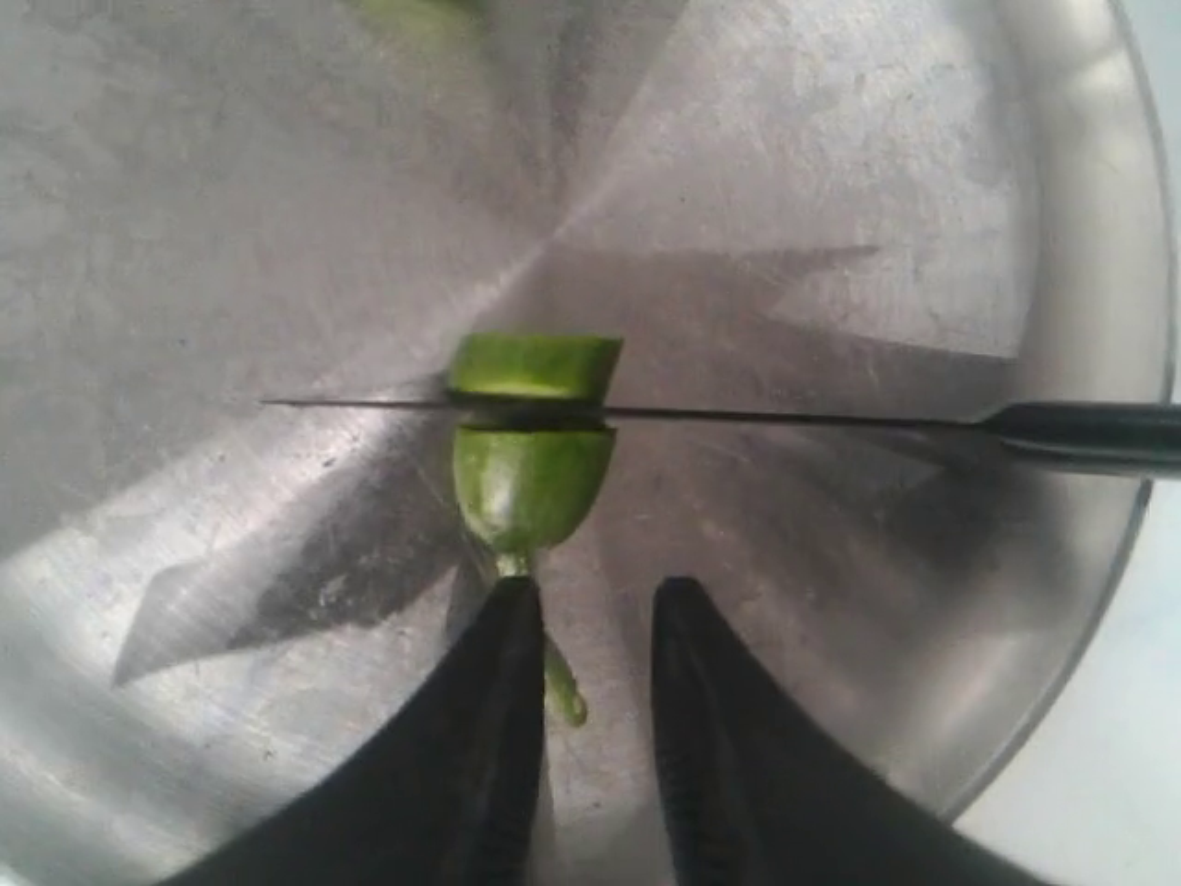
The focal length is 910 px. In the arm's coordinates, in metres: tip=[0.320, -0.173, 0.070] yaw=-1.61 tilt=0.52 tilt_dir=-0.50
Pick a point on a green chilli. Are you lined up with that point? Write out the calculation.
Green chilli: at (532, 484)
Going straight down, the gripper lands at: (539, 605)
Offset right in the image ≈ -0.009 m
Offset up in the image ≈ 0.021 m
Image right, in the arm's axes = (cos(yaw), sin(yaw)) = (cos(-1.61), sin(-1.61)) = (-0.039, -0.999)
Image up, in the arm's axes = (-sin(yaw), cos(yaw)) = (0.999, -0.039)
Move = offset right · image right + offset up · image up = -0.009 · (-0.039, -0.999) + 0.021 · (0.999, -0.039) = (0.021, 0.008) m
Target = tip + move = (0.320, -0.173) + (0.021, 0.008) = (0.341, -0.165) m
Distance to move = √(0.021² + 0.008²) = 0.022 m
Lined up (within 0.02 m)? 0.022 ≥ 0.02, so no
